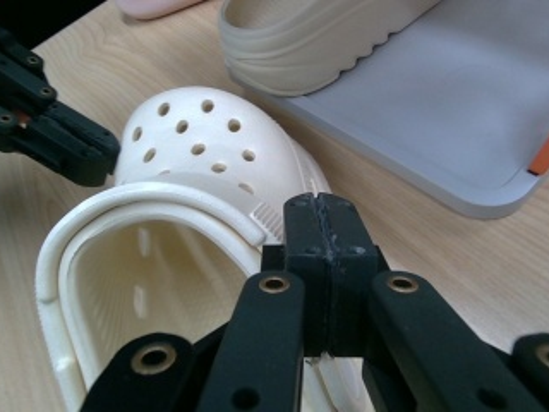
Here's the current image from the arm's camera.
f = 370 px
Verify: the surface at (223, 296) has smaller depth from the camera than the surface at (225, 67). Yes
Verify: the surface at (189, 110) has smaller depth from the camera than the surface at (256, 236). No
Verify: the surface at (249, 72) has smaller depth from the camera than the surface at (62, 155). No
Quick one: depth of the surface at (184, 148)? 174 mm
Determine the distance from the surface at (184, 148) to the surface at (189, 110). 25 mm
